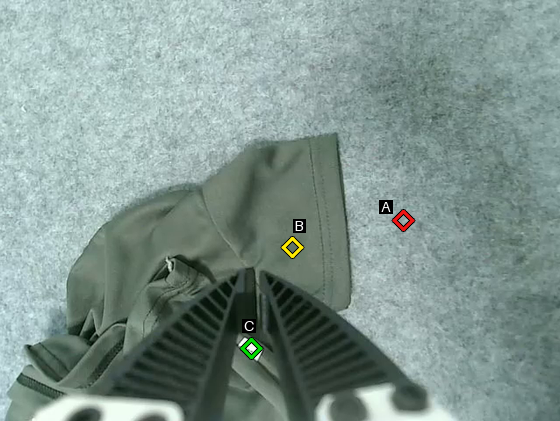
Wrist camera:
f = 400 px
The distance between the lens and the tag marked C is 10.2 inches.
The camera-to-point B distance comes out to 10.4 inches.
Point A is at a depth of 10.0 inches.
